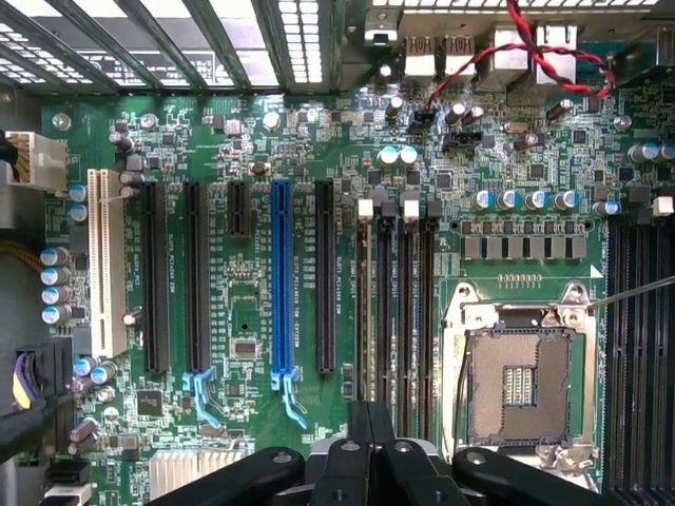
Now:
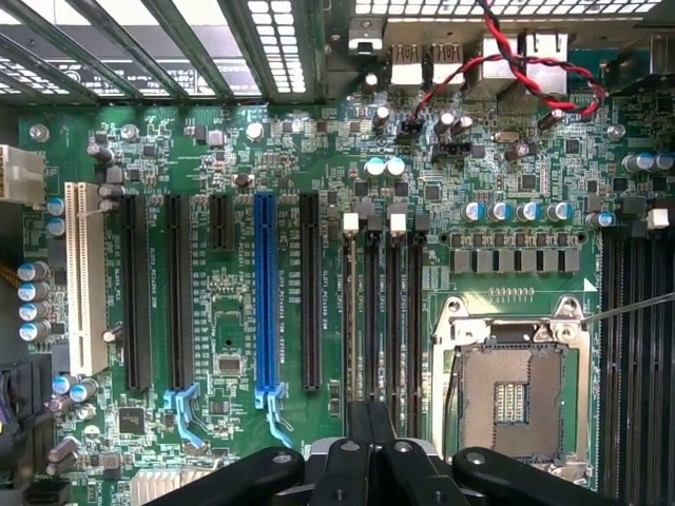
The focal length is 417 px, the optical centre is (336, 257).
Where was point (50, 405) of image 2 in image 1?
[71, 386]
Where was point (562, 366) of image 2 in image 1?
[569, 350]
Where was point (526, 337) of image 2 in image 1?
[534, 322]
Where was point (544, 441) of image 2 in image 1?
[552, 423]
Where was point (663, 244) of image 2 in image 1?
[668, 230]
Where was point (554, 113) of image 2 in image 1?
[562, 103]
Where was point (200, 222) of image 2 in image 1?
[218, 209]
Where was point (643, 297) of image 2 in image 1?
[648, 282]
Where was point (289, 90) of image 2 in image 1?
[306, 80]
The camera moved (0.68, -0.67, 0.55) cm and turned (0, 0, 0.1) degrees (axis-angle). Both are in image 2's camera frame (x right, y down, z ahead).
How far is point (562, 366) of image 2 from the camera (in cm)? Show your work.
In image 1: (569, 350)
Lens distortion: small
Without the rotation = (569, 350) rotated by (0, 0, -0.1) degrees = (569, 350)
Shift in y = 350 - 366 = -16 px
Pixels from centre = 350 - 257 = 93 px
Depth = (focal length * move down - pixels from centre * move ahead) / shift = (417 * (-0.67) - 93 * 0.55) / (-16) = (-279.39 - 51.15) / (-16) = -330.54 / (-16) = 20.7 cm
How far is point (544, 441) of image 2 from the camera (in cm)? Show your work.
In image 1: (552, 423)
Lens distortion: small
Without the rotation = (552, 423) rotated by (0, 0, -0.1) degrees = (552, 423)
Shift in y = 423 - 441 = -18 px
Pixels from centre = 423 - 257 = 166 px
Depth = (focal length * move down - pixels from centre * move ahead) / shift = (417 * (-0.67) - 166 * 0.55) / (-18) = (-279.39 - 91.3) / (-18) = -370.69 / (-18) = 20.6 cm
